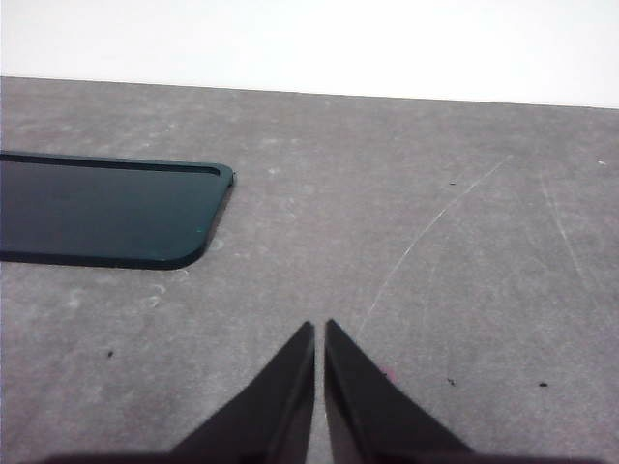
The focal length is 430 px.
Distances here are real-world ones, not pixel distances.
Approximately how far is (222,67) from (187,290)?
0.480 m

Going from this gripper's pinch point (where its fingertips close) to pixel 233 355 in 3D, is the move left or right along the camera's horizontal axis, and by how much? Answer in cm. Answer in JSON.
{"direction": "left", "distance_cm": 5.0}

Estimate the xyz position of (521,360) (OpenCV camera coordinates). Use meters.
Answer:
(0.122, 0.077, 0.262)

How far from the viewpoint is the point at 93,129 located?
52.4 cm

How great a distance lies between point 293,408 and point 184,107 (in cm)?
58.7

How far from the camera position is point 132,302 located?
0.288m

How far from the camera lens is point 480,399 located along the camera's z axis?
238 mm

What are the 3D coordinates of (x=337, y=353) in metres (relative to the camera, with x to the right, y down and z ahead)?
(0.005, 0.028, 0.100)

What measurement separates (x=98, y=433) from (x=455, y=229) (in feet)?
0.976

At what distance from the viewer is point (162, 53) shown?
66.8 cm

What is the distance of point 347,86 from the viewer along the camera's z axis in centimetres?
68.3

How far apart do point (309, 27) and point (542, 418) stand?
0.586 meters

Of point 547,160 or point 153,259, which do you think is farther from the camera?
point 547,160

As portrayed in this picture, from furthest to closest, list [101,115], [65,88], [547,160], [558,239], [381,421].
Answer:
[65,88] > [101,115] > [547,160] > [558,239] > [381,421]

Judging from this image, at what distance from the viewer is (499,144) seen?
0.547 m

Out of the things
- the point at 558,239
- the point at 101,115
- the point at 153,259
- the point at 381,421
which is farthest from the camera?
the point at 101,115

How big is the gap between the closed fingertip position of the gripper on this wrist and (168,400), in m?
0.145

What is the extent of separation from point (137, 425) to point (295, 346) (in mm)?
156

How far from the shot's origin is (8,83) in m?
0.655

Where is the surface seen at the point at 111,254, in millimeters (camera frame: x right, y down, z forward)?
(-150, 18, 319)

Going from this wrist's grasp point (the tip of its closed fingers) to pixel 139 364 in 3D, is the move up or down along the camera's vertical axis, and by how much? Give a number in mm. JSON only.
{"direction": "down", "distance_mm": 46}

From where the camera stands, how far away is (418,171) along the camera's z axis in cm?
47.2

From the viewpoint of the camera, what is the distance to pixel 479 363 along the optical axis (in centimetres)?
25.8

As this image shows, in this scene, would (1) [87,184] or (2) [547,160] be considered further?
(2) [547,160]

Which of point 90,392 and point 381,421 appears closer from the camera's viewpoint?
point 381,421

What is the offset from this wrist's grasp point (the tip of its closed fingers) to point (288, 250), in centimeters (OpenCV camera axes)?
(-2.4, -1.4, 22.0)

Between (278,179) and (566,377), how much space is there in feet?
0.976
